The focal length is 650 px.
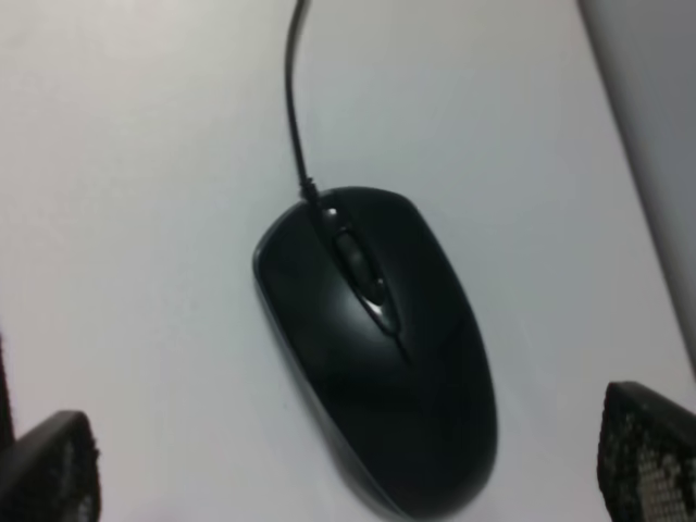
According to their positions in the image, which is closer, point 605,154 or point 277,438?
point 277,438

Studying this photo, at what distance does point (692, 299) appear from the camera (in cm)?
26.4

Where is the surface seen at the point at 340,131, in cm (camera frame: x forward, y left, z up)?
(23.2, 0.2, 4.7)

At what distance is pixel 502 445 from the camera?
24.7cm

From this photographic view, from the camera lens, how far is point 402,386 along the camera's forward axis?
0.648 feet

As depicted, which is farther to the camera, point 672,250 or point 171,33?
point 672,250

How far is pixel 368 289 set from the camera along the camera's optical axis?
0.194 m

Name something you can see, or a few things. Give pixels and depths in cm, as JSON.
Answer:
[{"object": "mouse", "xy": [375, 348], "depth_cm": 19.5}]

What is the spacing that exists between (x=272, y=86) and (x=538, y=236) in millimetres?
114

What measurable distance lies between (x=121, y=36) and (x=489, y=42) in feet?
0.430

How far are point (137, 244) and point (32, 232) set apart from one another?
0.031m

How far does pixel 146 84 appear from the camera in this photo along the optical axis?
21.5 centimetres

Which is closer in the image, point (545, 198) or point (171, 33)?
point (171, 33)

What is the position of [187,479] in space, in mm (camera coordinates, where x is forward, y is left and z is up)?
(218, 52, -71)

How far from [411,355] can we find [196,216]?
85 mm

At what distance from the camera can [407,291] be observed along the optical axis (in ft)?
0.647

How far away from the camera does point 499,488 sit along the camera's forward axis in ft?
0.808

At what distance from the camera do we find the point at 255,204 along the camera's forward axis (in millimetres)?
224
